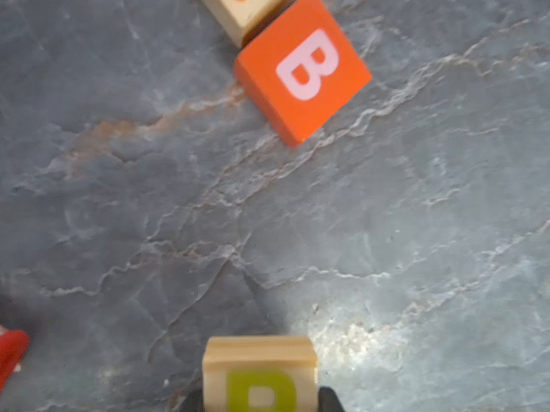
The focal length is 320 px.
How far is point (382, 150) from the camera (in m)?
0.113
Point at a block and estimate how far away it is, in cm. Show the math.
Location: (258, 371)
Endpoints: (203, 402), (316, 401)
Size in pixels = sqrt((316 - 203)**2 + (402 - 401)**2) = 113 px
Actual size ~ 2.9 cm
Depth = focal length * actual size / size in pixels = 320 * 2.9 / 113 = 8.2 cm
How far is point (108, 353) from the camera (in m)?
0.108
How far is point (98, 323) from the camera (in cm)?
10.7
